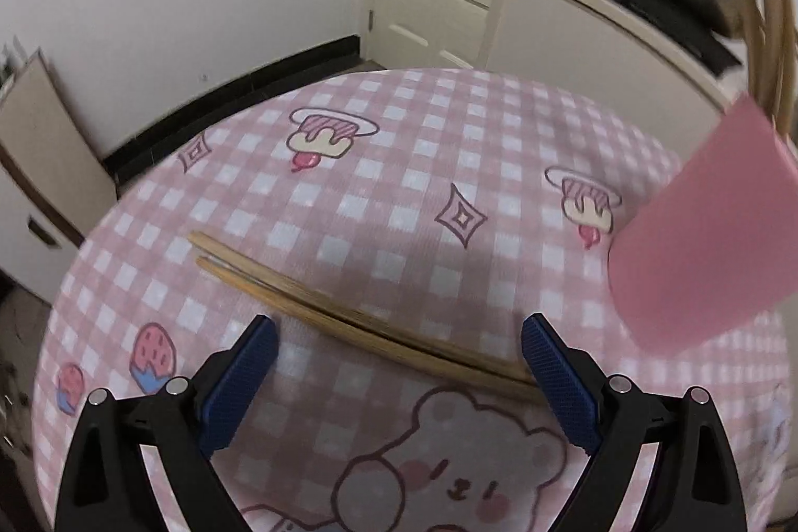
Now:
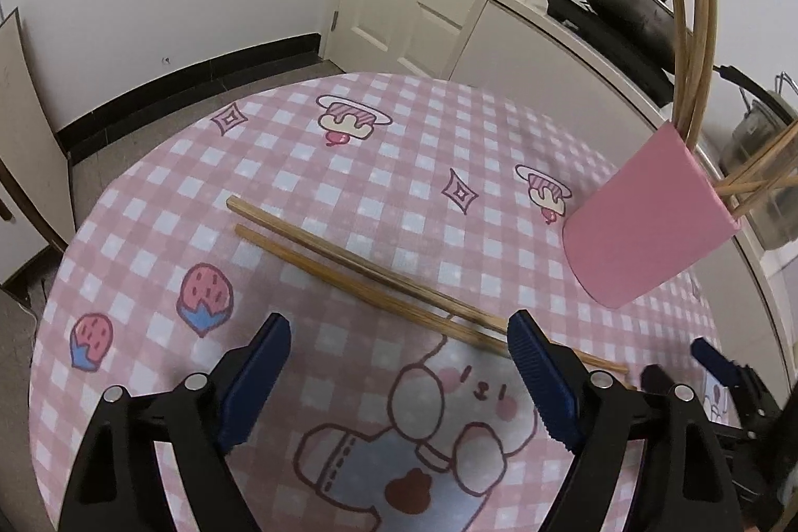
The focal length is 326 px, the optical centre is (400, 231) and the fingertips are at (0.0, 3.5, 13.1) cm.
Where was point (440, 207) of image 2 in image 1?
[429, 241]
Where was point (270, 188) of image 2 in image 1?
[222, 233]
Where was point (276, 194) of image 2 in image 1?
[227, 240]
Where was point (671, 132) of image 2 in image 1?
[750, 109]
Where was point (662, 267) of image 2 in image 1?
[737, 302]
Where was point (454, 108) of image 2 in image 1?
[464, 102]
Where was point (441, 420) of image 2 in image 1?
[399, 520]
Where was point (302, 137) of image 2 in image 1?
[266, 165]
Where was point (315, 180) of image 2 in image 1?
[271, 219]
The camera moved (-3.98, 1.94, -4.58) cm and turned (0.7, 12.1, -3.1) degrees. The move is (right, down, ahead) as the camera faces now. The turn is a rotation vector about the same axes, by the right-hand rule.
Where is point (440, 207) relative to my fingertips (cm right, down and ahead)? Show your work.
Match in image 1: (429, 241)
Lens distortion: small
With the camera's turn undone = (429, 241) rotated by (-0.7, -12.1, 3.1) degrees = (359, 245)
Shift in x = 359 - 440 = -81 px
Pixels from centre = 359 - 400 = -41 px
Depth = (focal length * move right - pixels from centre * move ahead) / shift = (326 * (-3.98) - (-41) * (-4.58)) / (-81) = (-1297.48 - 187.78) / (-81) = -1485.26 / (-81) = 18.3 cm
Right of the camera = (x - centre x) * depth / focal length = (440 - 400) * 18.3 / 326 = 2.2 cm
Down from the camera = (y - centre y) * depth / focal length = (207 - 231) * 18.3 / 326 = -1.3 cm
From the fingertips = (right, down, depth) - fingertips = (2.2, -1.3, 18.3) - (0.0, 3.5, 13.1) = (2.2, -4.8, 5.2) cm
Between the fingers? no
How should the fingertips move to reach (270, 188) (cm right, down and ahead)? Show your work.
Match in image 1: (222, 233)
Lens distortion: too large to triangulate
Depth: about 15.8 cm
Right of the camera: about -6.7 cm
Down from the camera: about -2.2 cm
From the fingertips = (right, down, depth) - fingertips = (-6.7, -2.2, 15.8) - (0.0, 3.5, 13.1) = (-6.7, -5.7, 2.7) cm
Between the fingers? no
